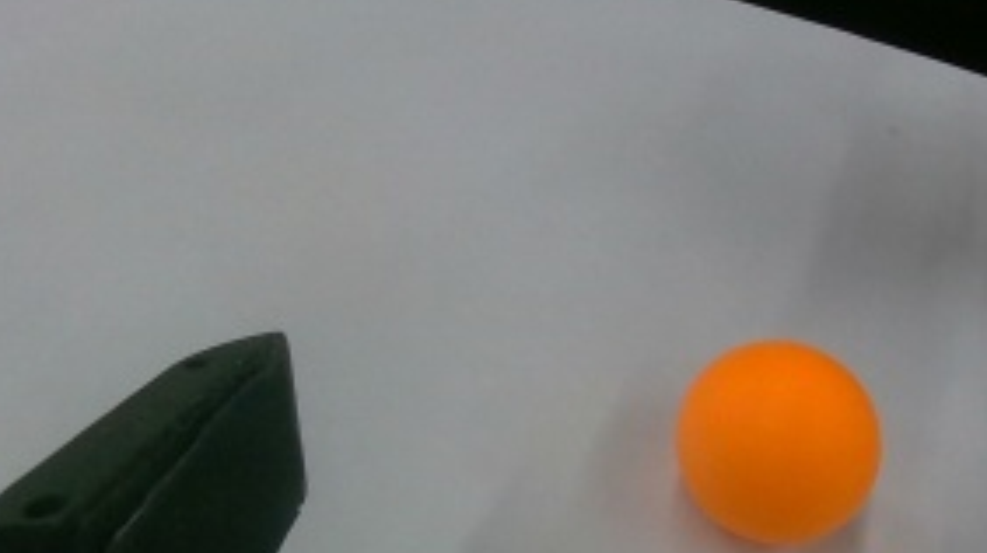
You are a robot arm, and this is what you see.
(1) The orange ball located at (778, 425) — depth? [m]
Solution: 0.139 meters
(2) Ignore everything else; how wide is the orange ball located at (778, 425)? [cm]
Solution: 3.8 centimeters
